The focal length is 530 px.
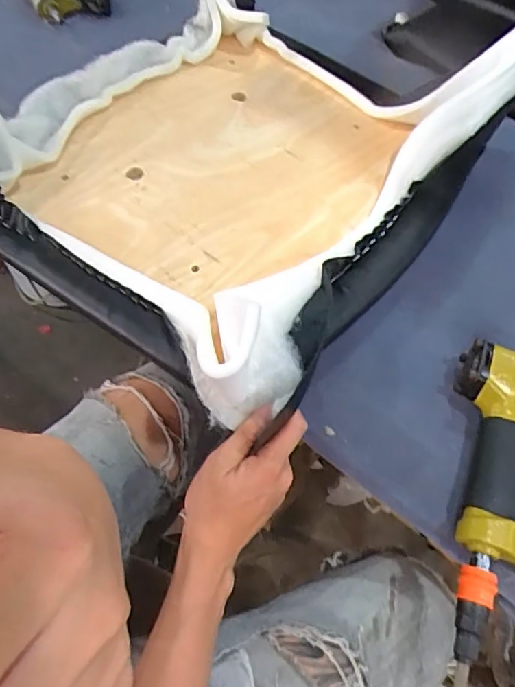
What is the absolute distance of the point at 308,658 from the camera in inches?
16.49

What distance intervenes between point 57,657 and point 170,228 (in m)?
0.43

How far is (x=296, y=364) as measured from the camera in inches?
16.45

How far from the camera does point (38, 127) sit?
1.810 feet

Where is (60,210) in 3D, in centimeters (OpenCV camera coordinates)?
(-20.0, -13.5, 54.0)

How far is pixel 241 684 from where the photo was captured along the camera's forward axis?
15.75 inches

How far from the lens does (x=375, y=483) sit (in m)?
0.44

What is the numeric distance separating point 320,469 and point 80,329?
0.71 m

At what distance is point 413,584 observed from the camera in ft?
1.50

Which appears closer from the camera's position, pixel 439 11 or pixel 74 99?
pixel 74 99

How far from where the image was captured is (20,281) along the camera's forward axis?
1.37 meters

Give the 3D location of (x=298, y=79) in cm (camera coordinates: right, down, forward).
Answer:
(5.0, -31.6, 63.6)

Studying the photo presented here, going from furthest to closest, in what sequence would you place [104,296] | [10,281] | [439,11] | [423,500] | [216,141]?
[10,281], [439,11], [216,141], [104,296], [423,500]

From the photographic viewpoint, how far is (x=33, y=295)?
1.37 meters

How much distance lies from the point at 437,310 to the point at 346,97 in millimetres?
279

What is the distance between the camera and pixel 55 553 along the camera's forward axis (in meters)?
0.13

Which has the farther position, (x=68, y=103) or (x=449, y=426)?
(x=68, y=103)

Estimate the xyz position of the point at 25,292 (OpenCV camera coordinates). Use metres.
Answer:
(-0.605, -0.134, 1.387)

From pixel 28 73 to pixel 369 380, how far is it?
0.61 m

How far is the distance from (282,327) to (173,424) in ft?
0.55

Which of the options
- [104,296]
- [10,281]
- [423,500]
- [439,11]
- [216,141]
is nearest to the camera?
[423,500]

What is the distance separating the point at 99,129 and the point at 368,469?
18.12 inches

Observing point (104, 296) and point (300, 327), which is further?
point (104, 296)
